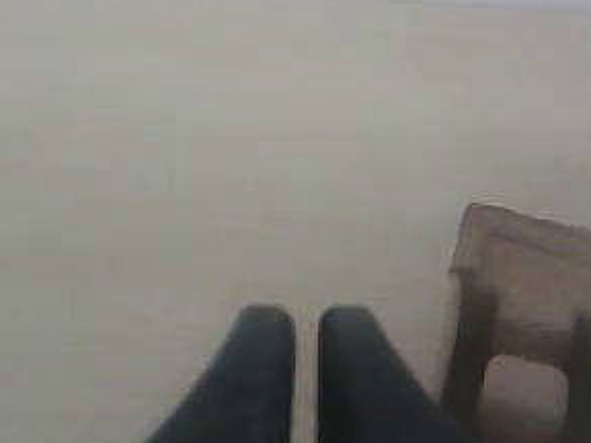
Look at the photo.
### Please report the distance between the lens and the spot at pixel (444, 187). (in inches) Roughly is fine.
19 in.

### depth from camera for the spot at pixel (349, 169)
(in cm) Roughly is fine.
49 cm.

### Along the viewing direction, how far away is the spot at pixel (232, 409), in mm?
97 mm.

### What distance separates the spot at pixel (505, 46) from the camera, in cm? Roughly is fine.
61 cm.

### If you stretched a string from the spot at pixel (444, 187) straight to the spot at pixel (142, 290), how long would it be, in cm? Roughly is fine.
16 cm.

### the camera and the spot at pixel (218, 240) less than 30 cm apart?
No.

